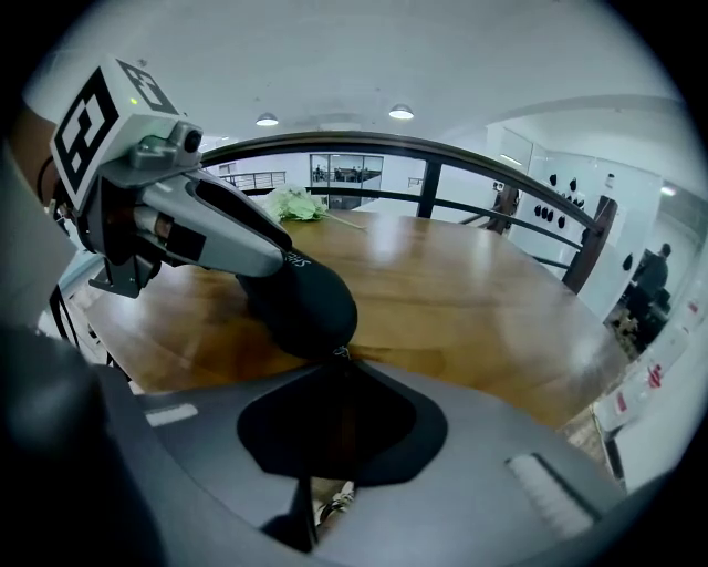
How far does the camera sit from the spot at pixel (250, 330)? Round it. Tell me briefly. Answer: About 14 centimetres from the camera.
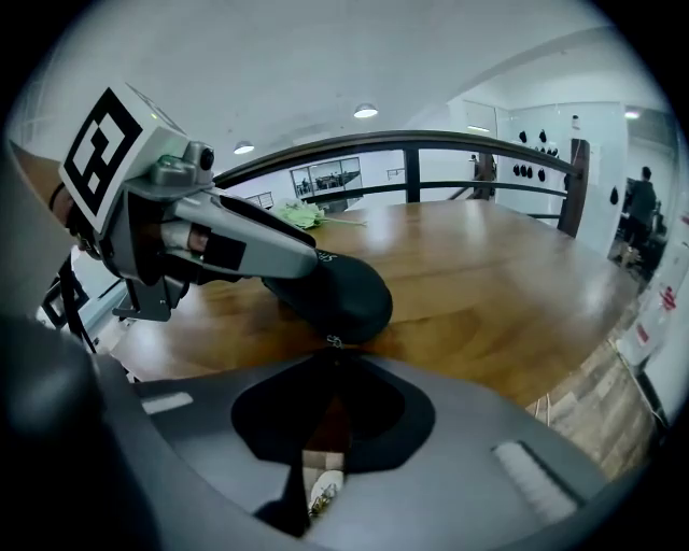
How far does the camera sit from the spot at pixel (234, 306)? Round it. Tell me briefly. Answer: About 19 centimetres from the camera.
